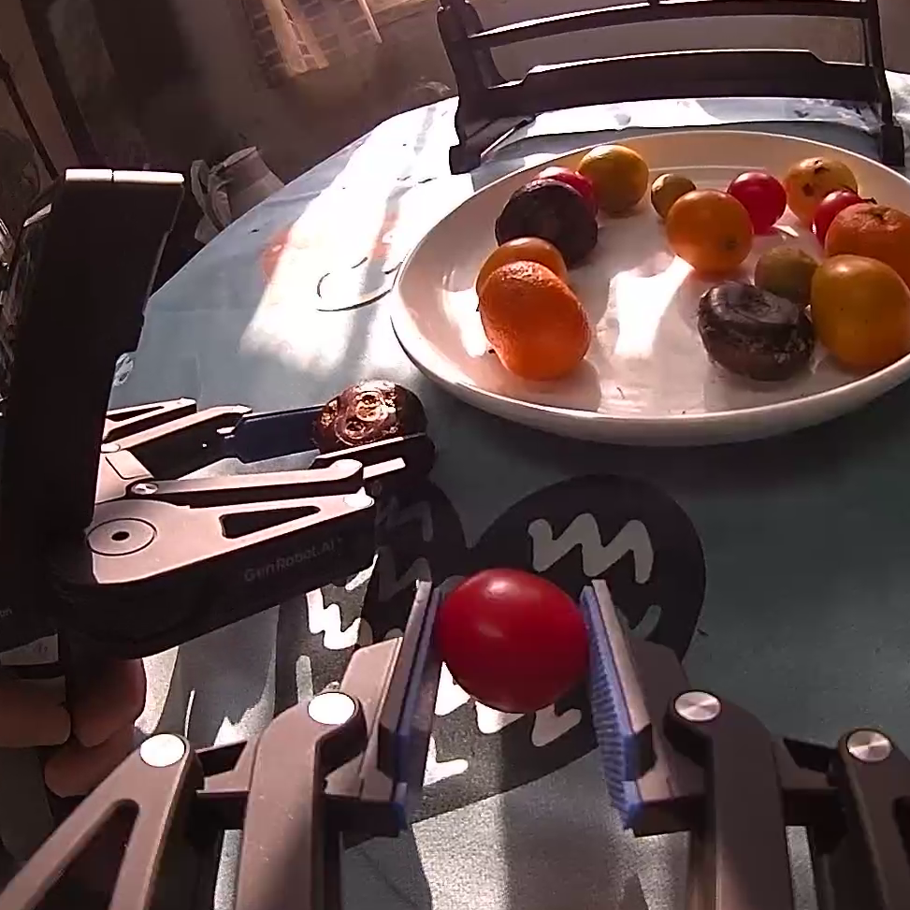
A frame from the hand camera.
Operator: If the photo were flipped upside down, which of the small round red tomato at [511, 635] or the dark fruit at [547, 209] would end up nearer the top edge?
a: the dark fruit
b: the small round red tomato
Robot: b
Operator: Plotting raw top-origin pixel (x, y) centers on a standard y-up chart, which point sits nearer the chart's bottom, the small round red tomato at [511, 635] or the dark fruit at [547, 209]?
a: the small round red tomato
b: the dark fruit
Robot: b
Operator: Suppose a depth sensor read the dark fruit at [547, 209] as exactly as far away as the small round red tomato at [511, 635], and the reading for the small round red tomato at [511, 635] was accurate. Was the reading for the dark fruit at [547, 209] too low or too high?
a: too high
b: too low
Robot: b
